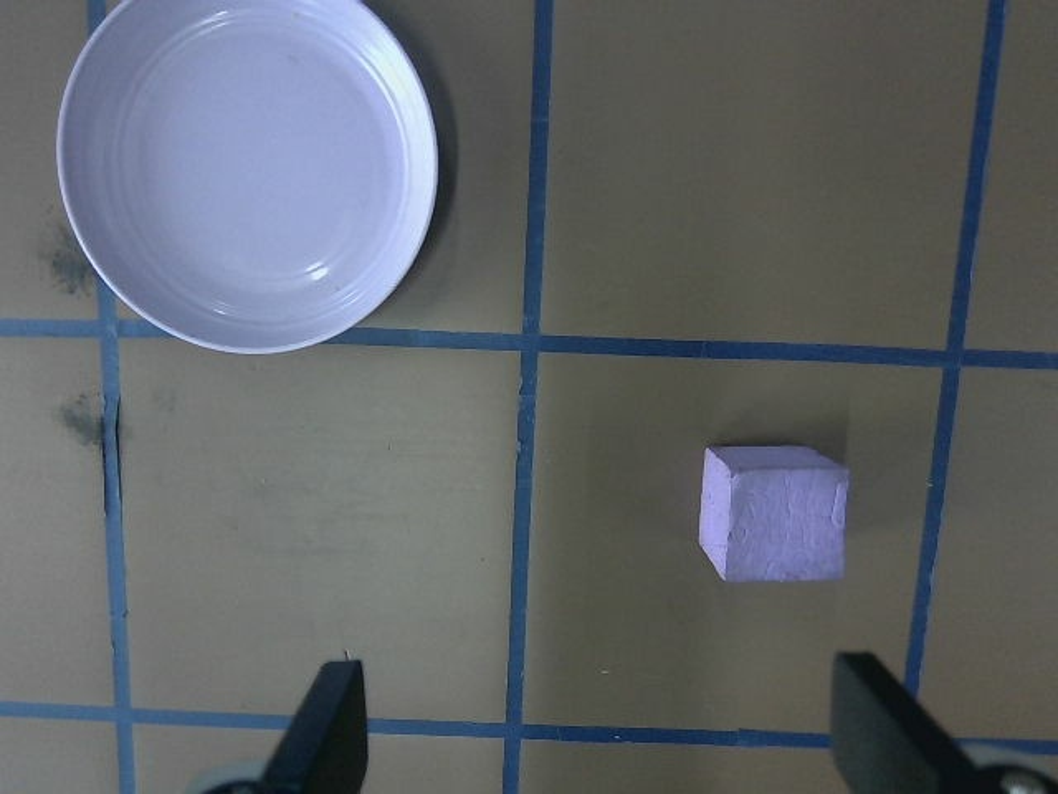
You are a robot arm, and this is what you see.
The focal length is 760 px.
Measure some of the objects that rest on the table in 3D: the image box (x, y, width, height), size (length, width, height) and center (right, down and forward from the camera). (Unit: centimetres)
- purple cube: [699, 447, 151, 135]; [6.5, 6.1, 6.0]; [12.8, 5.8, 41.5] cm

